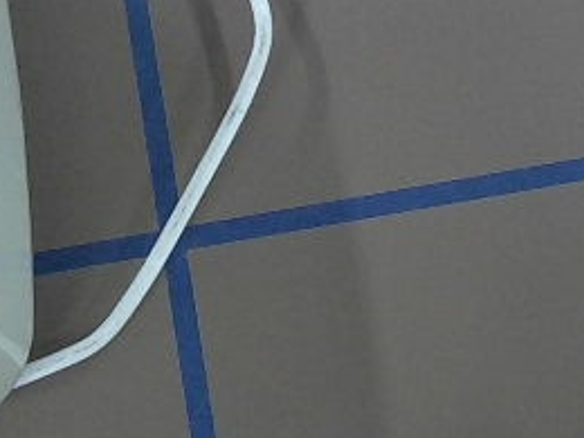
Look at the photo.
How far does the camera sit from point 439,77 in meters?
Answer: ~0.43 m
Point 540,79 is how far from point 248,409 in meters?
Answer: ~0.17 m
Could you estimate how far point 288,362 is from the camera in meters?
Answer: ~0.42 m
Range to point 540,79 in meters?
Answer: ~0.43 m
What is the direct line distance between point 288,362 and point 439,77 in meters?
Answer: ~0.13 m
